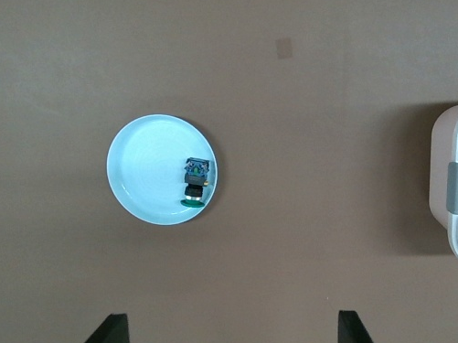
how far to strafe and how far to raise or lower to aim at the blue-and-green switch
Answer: 8.9 cm to the left; 3.2 cm up.
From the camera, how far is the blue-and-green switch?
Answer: Roughly 57.2 cm.
